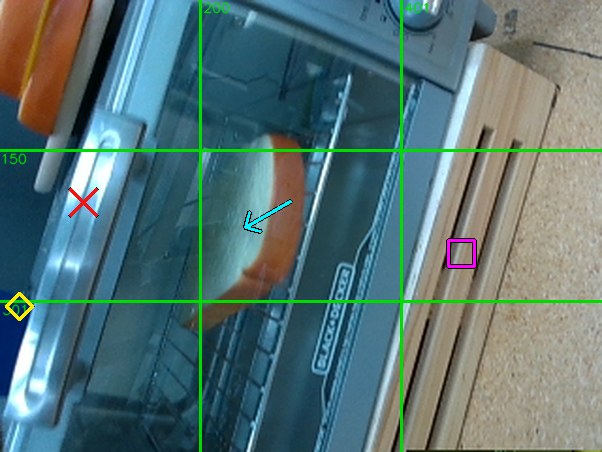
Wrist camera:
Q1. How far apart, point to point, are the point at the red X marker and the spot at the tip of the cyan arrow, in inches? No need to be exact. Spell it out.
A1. Four inches.

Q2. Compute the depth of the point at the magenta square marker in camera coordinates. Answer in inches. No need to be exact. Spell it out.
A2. Fourteen inches.

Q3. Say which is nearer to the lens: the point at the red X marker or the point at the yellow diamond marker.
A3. The point at the red X marker.

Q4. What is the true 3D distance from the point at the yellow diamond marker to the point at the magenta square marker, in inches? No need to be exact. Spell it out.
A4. Ten inches.

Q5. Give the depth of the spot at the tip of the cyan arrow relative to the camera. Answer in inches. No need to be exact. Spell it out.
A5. Thirteen inches.

